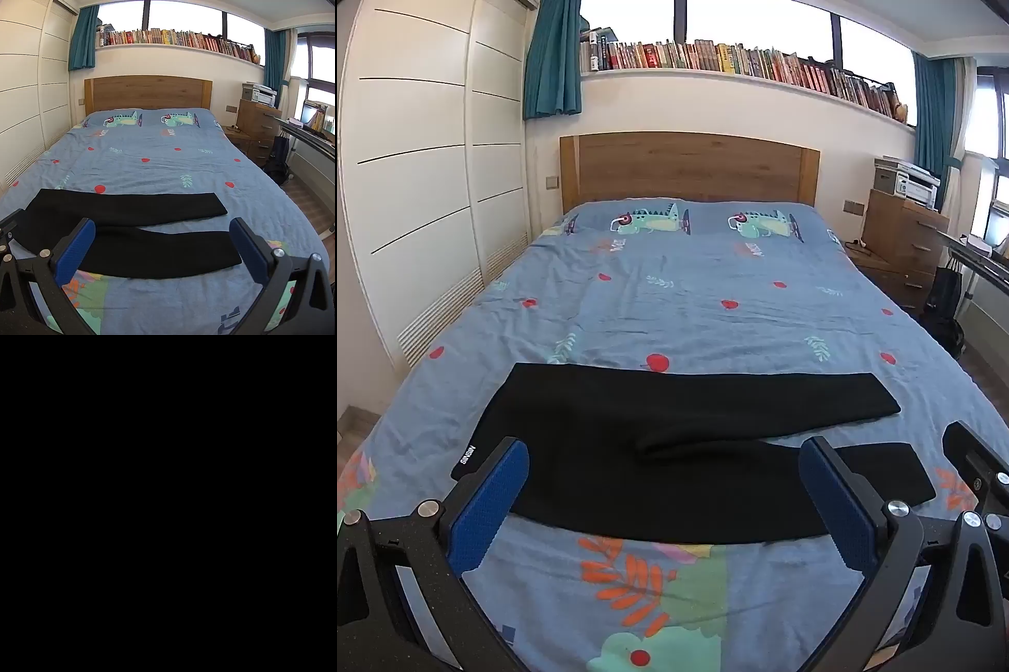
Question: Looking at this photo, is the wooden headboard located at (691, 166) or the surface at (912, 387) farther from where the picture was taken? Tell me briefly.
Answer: Probably the wooden headboard located at (691, 166).

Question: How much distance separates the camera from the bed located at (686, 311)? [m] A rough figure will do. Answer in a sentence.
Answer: It's 0.8 meters away.

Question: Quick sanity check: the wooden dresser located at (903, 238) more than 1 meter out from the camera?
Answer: Yes.

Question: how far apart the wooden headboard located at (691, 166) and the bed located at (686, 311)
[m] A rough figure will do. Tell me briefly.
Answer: Just about 1.4 meters.

